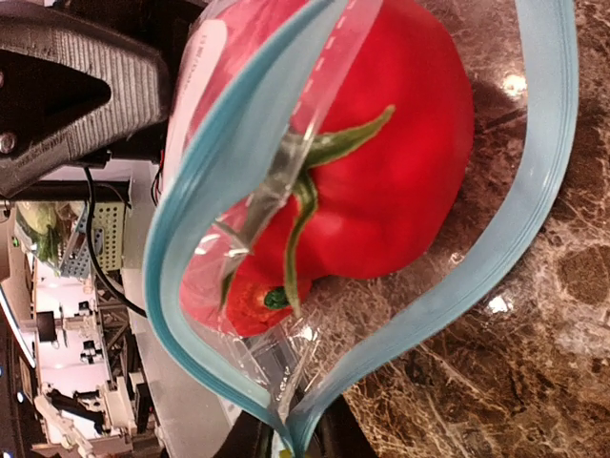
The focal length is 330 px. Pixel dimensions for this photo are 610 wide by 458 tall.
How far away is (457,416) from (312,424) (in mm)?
57

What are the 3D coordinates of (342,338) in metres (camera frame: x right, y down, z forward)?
(0.020, 0.047, 0.135)

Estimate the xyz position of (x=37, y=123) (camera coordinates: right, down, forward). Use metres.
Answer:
(-0.085, -0.035, 0.080)

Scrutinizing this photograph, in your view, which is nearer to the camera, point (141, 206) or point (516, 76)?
point (516, 76)

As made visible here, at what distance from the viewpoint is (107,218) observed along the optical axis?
59.5 cm

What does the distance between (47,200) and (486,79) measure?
67.7cm

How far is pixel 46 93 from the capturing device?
0.077 meters

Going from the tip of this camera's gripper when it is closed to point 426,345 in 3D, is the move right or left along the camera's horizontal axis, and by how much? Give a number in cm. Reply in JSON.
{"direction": "right", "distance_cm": 4.4}

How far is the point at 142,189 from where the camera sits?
18.46 inches

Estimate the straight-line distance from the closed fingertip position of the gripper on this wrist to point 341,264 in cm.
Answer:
4.5

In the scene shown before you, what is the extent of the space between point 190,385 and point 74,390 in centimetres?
319.7

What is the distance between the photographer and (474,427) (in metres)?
0.083

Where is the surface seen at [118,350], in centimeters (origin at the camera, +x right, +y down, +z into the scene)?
(-179.3, 122.0, 281.5)

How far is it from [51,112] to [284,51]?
8.4cm

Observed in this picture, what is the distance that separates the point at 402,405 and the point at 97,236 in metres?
0.678

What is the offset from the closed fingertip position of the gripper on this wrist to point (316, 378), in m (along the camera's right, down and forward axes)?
(0.010, 0.020, 0.054)

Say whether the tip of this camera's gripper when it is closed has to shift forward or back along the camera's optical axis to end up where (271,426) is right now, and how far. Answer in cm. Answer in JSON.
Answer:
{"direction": "back", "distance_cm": 2.6}

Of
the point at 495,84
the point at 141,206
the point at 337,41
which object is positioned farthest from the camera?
the point at 141,206

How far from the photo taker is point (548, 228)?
70 millimetres

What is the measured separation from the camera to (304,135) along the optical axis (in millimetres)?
65

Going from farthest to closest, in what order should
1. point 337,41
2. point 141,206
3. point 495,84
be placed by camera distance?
point 141,206 → point 495,84 → point 337,41

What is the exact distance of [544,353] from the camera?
0.069 meters

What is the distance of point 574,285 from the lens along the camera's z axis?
6.3 centimetres

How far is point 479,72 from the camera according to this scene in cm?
8.2

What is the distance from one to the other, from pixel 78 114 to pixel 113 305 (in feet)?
12.302

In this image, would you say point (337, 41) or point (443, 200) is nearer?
point (337, 41)
